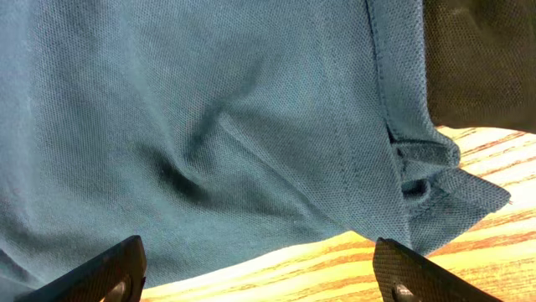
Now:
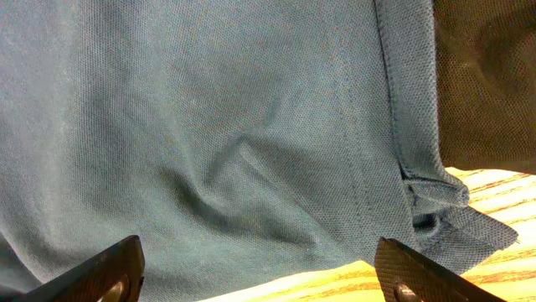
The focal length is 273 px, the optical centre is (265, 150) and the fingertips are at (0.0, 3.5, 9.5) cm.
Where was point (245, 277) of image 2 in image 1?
[232, 253]
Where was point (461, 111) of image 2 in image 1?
[452, 64]
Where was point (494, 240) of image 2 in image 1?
[486, 202]
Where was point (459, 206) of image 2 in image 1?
[450, 168]
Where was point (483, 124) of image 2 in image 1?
[475, 77]
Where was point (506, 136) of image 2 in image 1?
[499, 89]
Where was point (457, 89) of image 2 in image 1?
[447, 39]
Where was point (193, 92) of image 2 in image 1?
[165, 59]
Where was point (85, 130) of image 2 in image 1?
[53, 105]
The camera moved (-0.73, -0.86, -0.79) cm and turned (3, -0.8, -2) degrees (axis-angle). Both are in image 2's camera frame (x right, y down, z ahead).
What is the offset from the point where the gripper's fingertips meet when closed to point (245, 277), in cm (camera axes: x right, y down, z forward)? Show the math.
Same point in image 1: (232, 253)
Lens distortion: small
Without the rotation = (232, 253) rotated by (-3, 0.8, 2) degrees = (231, 268)
Parallax in x = 231 - 245 = -14 px
Pixels from centre = 231 - 265 = -34 px
Depth = (focal length · move right - pixels from centre · move ahead) / parallax = (273 · (-0.73) - (-34) · (-0.79)) / (-14) = (-199.29 - 26.86) / (-14) = -226.15 / (-14) = 16.2 cm
Right of the camera = (x - centre x) · depth / focal length = (245 - 265) · 16.2 / 273 = -1.2 cm
Down from the camera = (y - centre y) · depth / focal length = (277 - 150) · 16.2 / 273 = 7.5 cm
From the fingertips = (right, down, depth) - fingertips = (-1.2, 7.5, 16.2) - (0.0, 3.5, 9.5) = (-1.2, 4.0, 6.7) cm
Between the fingers? no
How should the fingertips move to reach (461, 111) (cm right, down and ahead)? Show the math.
Same point in image 1: (452, 64)
Lens distortion: small
Without the rotation = (452, 64) rotated by (-3, 0.8, 2) degrees = (458, 85)
Parallax in y = 85 - 111 = -26 px
Pixels from centre = 85 - 150 = -65 px
Depth = (focal length · move down - pixels from centre · move ahead) / parallax = (273 · (-0.86) - (-65) · (-0.79)) / (-26) = (-234.78 - 51.35) / (-26) = -286.13 / (-26) = 11.0 cm
Right of the camera = (x - centre x) · depth / focal length = (461 - 265) · 11.0 / 273 = 7.9 cm
Down from the camera = (y - centre y) · depth / focal length = (111 - 150) · 11.0 / 273 = -1.6 cm
From the fingertips = (right, down, depth) - fingertips = (7.9, -1.6, 11.0) - (0.0, 3.5, 9.5) = (7.9, -5.1, 1.5) cm
Between the fingers? no
